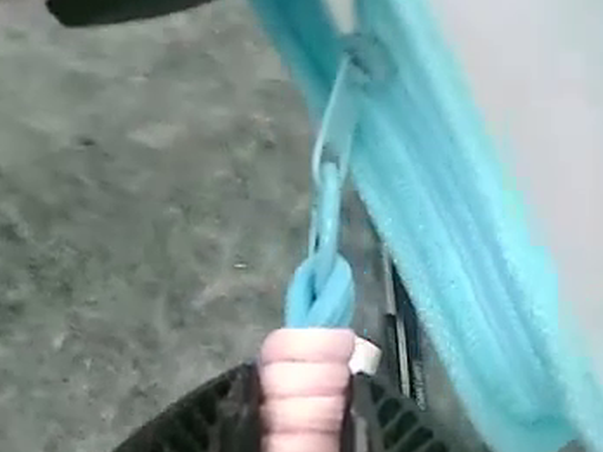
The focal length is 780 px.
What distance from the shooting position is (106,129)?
0.250m

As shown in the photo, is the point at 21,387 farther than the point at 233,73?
No

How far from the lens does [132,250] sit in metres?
0.242

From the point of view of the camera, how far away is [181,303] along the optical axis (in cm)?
24.1

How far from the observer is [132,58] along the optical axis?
25.7 cm

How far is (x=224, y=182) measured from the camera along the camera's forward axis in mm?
253

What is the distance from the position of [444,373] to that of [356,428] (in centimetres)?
13.4

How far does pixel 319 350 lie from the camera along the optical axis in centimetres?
13.8

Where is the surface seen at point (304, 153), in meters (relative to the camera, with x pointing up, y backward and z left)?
(0.024, -0.261, -0.001)

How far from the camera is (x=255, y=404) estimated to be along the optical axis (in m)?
0.130

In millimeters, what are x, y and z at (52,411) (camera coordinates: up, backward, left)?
(-53, -226, 71)

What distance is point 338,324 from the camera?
0.486 feet

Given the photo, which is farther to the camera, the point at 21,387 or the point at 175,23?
the point at 175,23

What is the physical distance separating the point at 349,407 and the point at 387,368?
0.394 feet

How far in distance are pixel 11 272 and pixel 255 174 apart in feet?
0.259

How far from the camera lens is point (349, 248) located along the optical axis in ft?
0.840

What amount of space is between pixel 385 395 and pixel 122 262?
13.4cm

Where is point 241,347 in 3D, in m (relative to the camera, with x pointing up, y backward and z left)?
(-0.037, -0.241, 0.018)

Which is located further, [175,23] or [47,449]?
[175,23]

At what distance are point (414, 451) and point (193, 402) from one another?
3.6cm

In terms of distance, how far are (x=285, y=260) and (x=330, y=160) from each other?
0.301 feet
